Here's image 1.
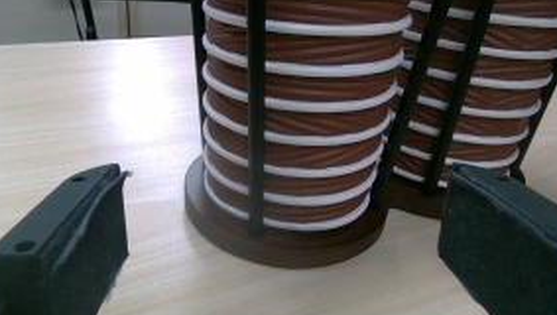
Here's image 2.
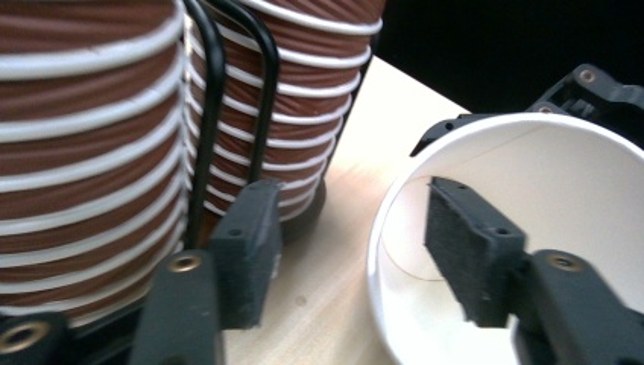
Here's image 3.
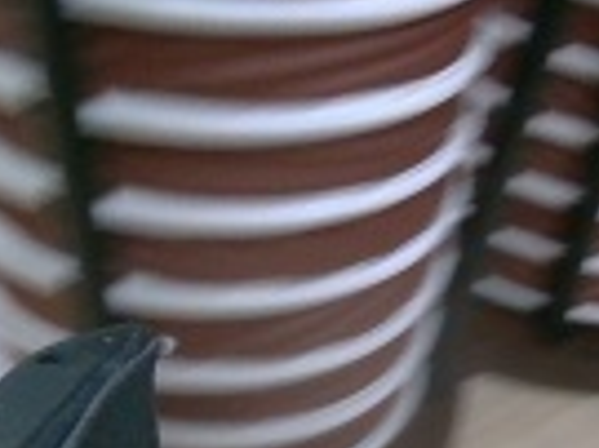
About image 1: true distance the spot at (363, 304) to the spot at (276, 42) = 0.110 m
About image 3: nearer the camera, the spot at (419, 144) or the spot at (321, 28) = the spot at (321, 28)
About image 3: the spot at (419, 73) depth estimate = 0.132 m
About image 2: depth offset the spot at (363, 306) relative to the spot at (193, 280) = 0.129 m
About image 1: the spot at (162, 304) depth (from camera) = 0.163 m
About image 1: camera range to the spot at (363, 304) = 0.177 m
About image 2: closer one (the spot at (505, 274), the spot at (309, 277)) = the spot at (505, 274)
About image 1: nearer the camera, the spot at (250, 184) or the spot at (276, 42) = the spot at (276, 42)
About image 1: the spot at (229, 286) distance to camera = 0.176 m
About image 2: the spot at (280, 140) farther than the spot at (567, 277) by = 0.096 m
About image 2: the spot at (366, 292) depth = 0.200 m
